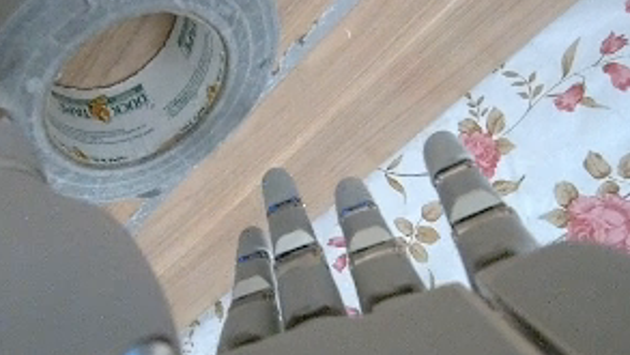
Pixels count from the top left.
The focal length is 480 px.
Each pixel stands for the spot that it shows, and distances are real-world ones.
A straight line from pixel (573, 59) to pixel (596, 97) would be 4 centimeters long.
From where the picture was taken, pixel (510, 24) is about 44 centimeters away.
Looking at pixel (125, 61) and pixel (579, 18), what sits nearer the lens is pixel (125, 61).
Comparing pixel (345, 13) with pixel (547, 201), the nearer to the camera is pixel (345, 13).
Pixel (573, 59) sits 47 centimeters from the camera.
